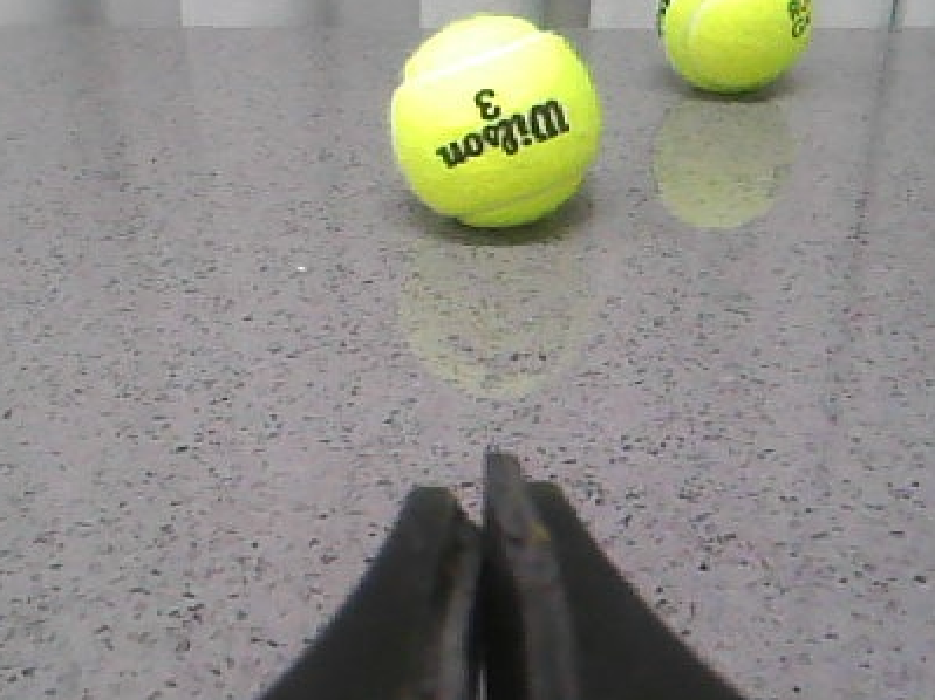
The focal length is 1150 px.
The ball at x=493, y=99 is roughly 6.7cm across.
